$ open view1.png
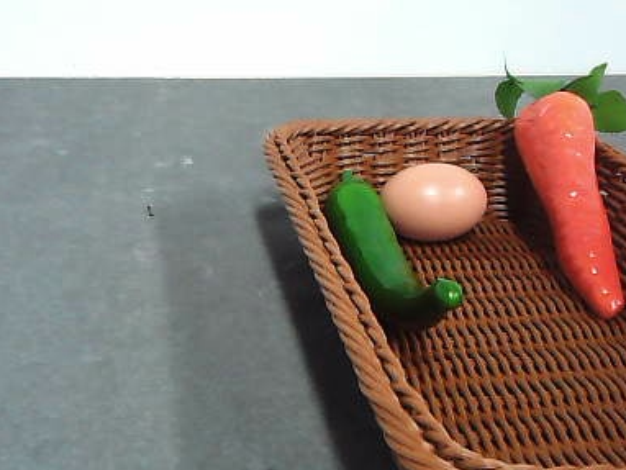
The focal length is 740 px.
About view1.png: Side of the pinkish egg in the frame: right.
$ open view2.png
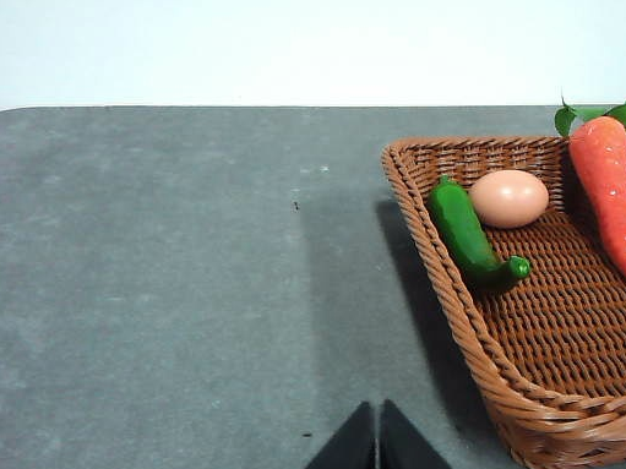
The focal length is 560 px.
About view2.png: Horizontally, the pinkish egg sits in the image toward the right.
